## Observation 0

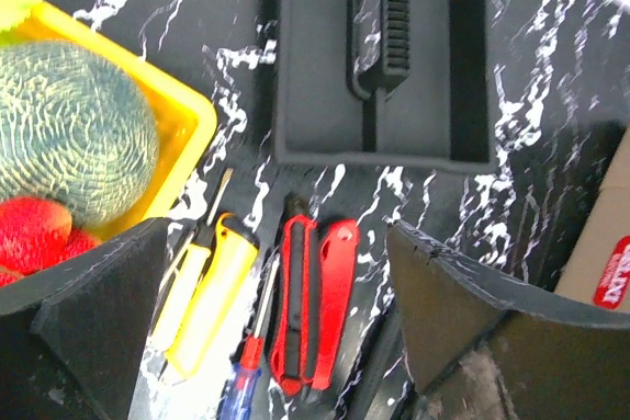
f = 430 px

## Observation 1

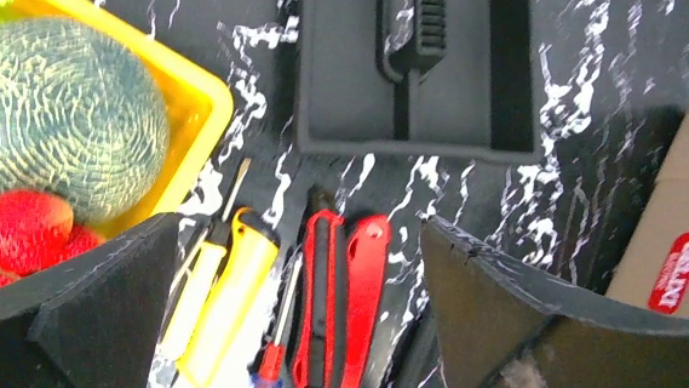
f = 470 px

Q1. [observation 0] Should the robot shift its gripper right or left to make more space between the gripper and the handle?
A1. right

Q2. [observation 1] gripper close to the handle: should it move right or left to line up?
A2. left

